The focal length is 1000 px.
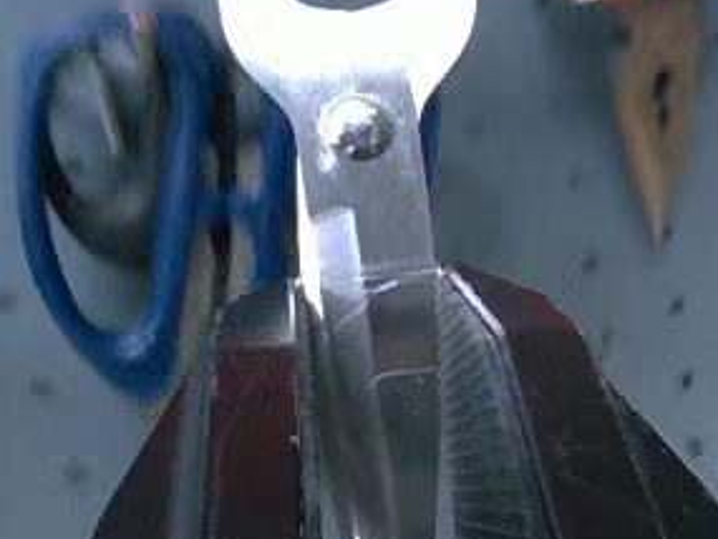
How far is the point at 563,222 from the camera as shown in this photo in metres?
0.267

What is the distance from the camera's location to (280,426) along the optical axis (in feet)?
0.235

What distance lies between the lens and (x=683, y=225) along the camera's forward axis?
0.919ft

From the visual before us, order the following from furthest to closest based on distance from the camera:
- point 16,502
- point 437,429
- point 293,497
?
point 16,502, point 437,429, point 293,497

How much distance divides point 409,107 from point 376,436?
0.034 meters

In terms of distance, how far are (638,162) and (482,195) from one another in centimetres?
4.2

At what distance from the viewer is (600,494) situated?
2.72 inches

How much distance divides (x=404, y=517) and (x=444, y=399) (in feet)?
0.047

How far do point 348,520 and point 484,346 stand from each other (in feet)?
0.106

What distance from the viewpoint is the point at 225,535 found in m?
0.065

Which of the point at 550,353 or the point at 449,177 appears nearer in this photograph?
the point at 550,353

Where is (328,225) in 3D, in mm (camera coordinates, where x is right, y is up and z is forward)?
(-3, 4, 100)

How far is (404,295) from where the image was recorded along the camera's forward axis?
0.332ft

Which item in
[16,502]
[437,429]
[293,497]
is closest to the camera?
[293,497]

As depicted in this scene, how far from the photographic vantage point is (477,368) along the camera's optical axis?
8.7cm

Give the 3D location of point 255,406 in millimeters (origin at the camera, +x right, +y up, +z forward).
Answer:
(-8, -10, 74)

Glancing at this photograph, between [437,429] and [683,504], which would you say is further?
[437,429]

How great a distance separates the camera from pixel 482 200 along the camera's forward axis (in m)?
0.256

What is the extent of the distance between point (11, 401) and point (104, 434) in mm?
24

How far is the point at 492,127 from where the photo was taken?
0.817 ft

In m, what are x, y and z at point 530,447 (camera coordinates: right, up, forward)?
(0.012, -0.013, 0.072)

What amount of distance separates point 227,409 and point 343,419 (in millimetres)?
32

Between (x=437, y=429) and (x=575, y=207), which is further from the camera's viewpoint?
(x=575, y=207)
